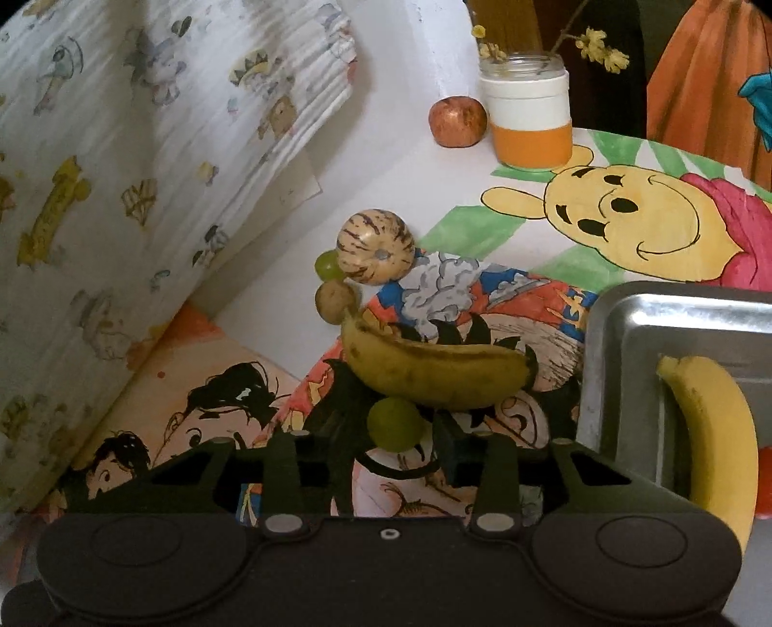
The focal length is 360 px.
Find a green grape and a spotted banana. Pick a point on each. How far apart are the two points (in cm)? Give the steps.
Green grape: at (396, 426), depth ≈ 15.6 cm
Spotted banana: at (434, 372), depth ≈ 15.5 cm
Offset in the image plane ≈ 2.9 cm
Depth offset = 15.6 - 15.5 = 0.1 cm
Straight-line distance = sqrt(offset in the image plane^2 + depth offset^2) = sqrt(2.9^2 + 0.1^2) = 2.9 cm
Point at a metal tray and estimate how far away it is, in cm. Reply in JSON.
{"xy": [676, 309], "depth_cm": 14.8}
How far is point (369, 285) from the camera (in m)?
0.243
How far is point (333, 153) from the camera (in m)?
0.311
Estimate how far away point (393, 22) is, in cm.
28.4
